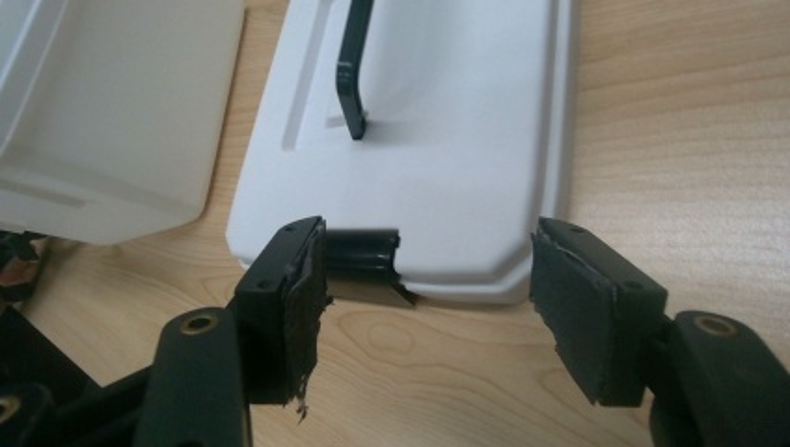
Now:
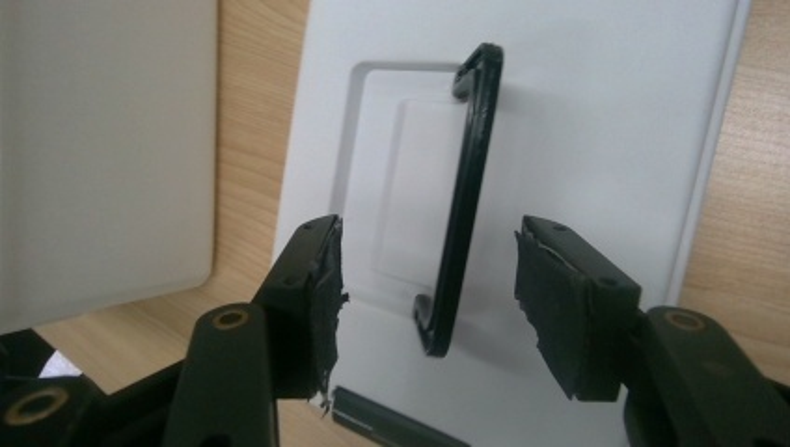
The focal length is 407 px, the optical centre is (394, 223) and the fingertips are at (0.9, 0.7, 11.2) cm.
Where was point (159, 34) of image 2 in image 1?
[193, 17]
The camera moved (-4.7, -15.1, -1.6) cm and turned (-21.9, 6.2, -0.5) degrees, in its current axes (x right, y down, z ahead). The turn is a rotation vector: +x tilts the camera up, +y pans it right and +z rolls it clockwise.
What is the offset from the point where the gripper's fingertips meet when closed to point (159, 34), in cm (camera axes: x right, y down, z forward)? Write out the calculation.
In image 1: (193, 17)
Lens distortion: small
Corrected for the turn = (193, 17) rotated by (21.9, -6.2, 0.5) degrees = (47, -277)
Parallax in y = -277 - 34 = -311 px
Pixels from centre = -277 - 223 = -500 px
Depth = (focal length · move down - pixels from centre · move ahead) / parallax = (407 · (-15.1) - (-500) · (-1.6)) / (-311) = (-6145.7 - 800) / (-311) = -6945.7 / (-311) = 22.3 cm
Right of the camera ≈ -13.0 cm
Down from the camera ≈ -10.5 cm
From the fingertips = (right, down, depth) - fingertips = (-13.0, -10.5, 22.3) - (0.9, 0.7, 11.2) = (-13.9, -11.2, 11.1) cm
Is that point where the fingertips would close? no
